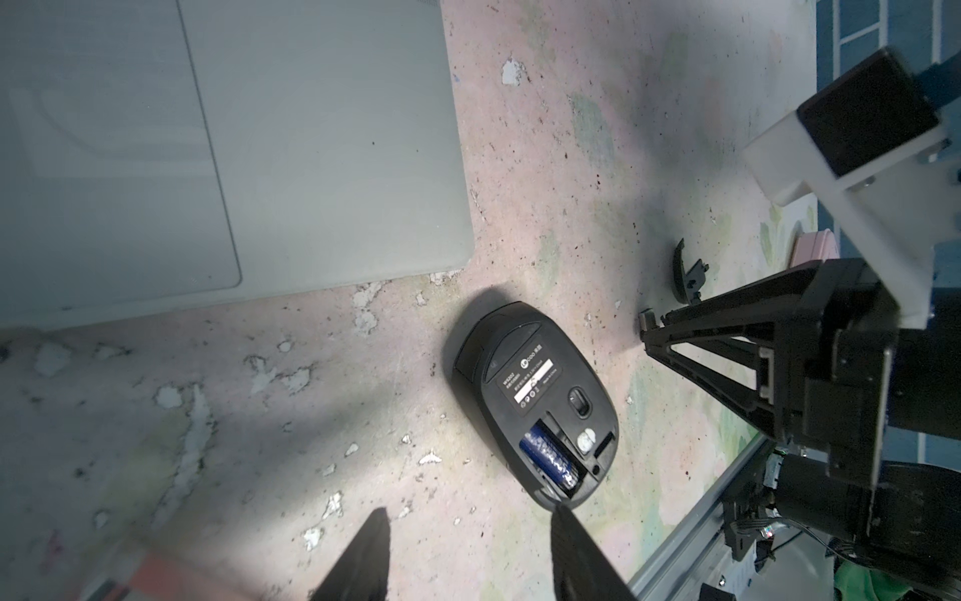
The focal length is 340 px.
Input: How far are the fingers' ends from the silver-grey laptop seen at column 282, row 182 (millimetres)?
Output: 107 millimetres
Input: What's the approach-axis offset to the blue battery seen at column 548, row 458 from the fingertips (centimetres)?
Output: 4.1 centimetres
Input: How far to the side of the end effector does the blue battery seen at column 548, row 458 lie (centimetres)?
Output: 3.4 centimetres to the right
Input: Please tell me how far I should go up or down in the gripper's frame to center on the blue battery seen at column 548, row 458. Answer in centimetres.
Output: 2.5 centimetres down
